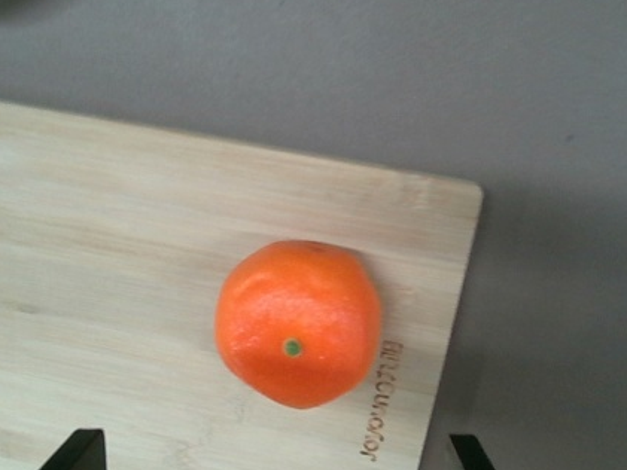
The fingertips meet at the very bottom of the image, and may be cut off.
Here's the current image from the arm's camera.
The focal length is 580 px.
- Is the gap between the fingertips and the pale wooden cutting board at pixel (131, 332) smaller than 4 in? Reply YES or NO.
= NO.
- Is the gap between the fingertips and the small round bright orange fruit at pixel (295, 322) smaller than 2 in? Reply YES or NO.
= NO.
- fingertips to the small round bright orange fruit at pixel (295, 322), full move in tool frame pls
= Right by 0.1 in; up by 1.0 in; forward by 3.1 in.
